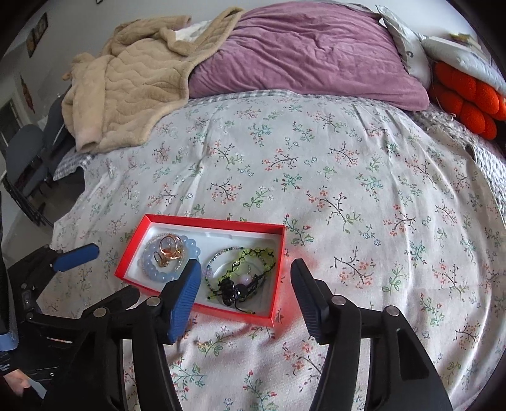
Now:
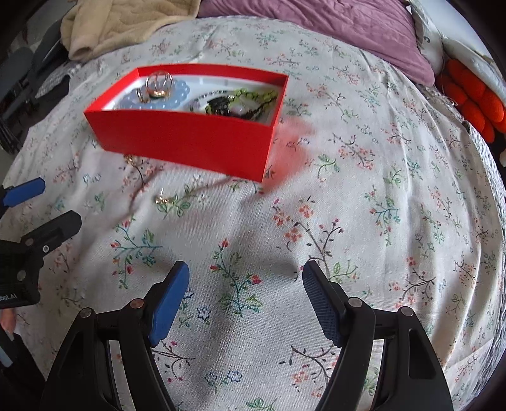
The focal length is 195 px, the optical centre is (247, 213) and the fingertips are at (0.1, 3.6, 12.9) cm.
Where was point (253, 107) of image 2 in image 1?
[257, 267]
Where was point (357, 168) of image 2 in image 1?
[356, 289]
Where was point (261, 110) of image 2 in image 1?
[264, 277]
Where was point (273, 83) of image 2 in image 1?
[272, 233]
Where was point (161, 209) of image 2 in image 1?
[201, 350]
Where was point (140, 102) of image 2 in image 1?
[159, 265]
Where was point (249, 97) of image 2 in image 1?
[253, 255]
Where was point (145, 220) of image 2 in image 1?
[191, 357]
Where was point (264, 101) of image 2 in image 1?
[265, 270]
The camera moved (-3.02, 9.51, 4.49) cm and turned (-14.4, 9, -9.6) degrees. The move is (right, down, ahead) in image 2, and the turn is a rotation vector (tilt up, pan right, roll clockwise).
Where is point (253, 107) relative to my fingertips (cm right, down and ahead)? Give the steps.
Match in image 1: (257, 267)
Lens distortion: too large to triangulate
Estimated depth ≈ 14.6 cm
Right of the camera ≈ 0.5 cm
Down from the camera ≈ -9.0 cm
From the fingertips = (right, down, depth) − fingertips = (0.5, -9.0, 14.6) − (0.1, 3.6, 12.9) = (0.4, -12.6, 1.7) cm
Is that point where the fingertips would close? no
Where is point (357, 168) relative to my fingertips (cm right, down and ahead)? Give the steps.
Match in image 1: (356, 289)
Lens distortion: too large to triangulate
Estimated depth ≈ 16.3 cm
Right of the camera ≈ 10.6 cm
Down from the camera ≈ -4.4 cm
From the fingertips = (right, down, depth) − fingertips = (10.6, -4.4, 16.3) − (0.1, 3.6, 12.9) = (10.5, -8.0, 3.4) cm
Is that point where the fingertips would close? no
